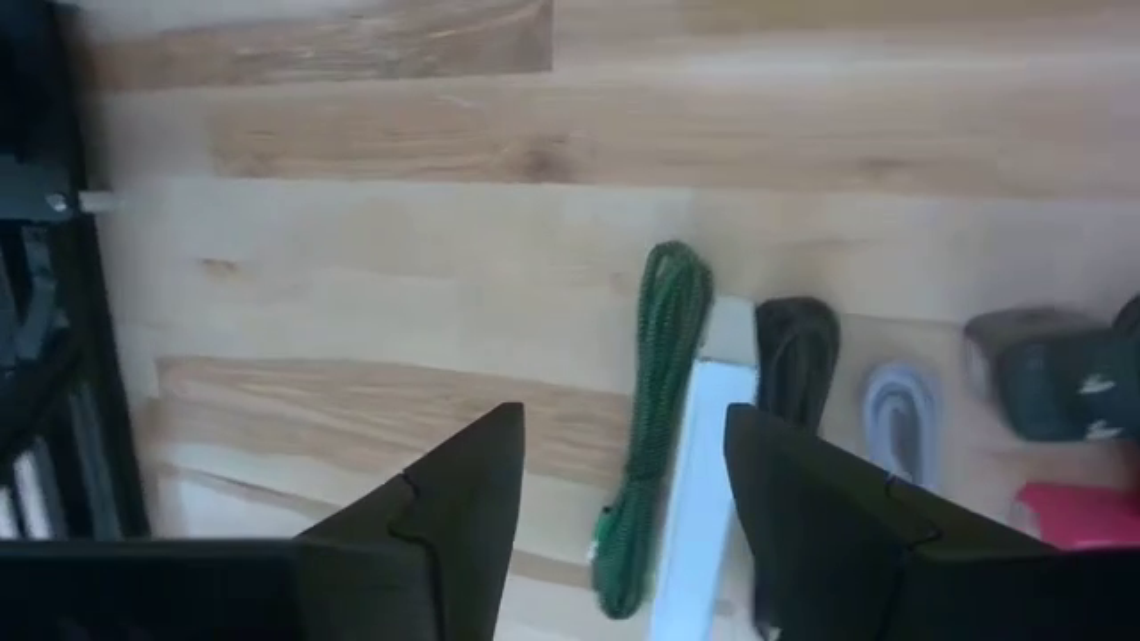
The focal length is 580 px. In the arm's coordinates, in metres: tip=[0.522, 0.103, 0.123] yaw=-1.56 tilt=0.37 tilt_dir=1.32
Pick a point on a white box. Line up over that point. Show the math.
White box: pixel (700, 490)
Where the gripper would land: (716, 291)
Error right in the picture ≈ 0.009 m (measured parallel to the ground, though from here the point appears left of the landing spot)
Error up in the picture ≈ -0.040 m
Picture right, in the arm's axes = (cos(yaw), sin(yaw)) = (cos(-1.56), sin(-1.56)) = (0.011, -1.000)
Picture up, in the arm's axes = (-sin(yaw), cos(yaw)) = (1.000, 0.011)
Move = error right × picture right + error up × picture up = 0.009 × (0.011, -1.000) + (-0.040) × (1.000, 0.011) = (-0.040, -0.009) m
Target = tip + move = (0.522, 0.103) + (-0.040, -0.009) = (0.482, 0.094) m
Distance to move = √((-0.040)² + (-0.009)²) = 0.041 m
Already lined up (within 0.02 m)? 0.041 ≥ 0.02, so no
